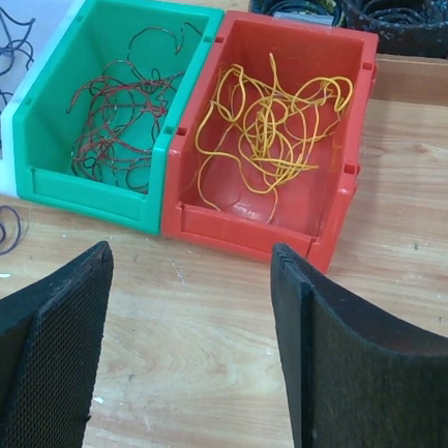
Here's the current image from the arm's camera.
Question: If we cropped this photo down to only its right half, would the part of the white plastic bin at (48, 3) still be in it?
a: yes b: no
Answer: b

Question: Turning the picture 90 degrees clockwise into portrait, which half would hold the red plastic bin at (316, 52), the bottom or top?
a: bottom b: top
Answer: a

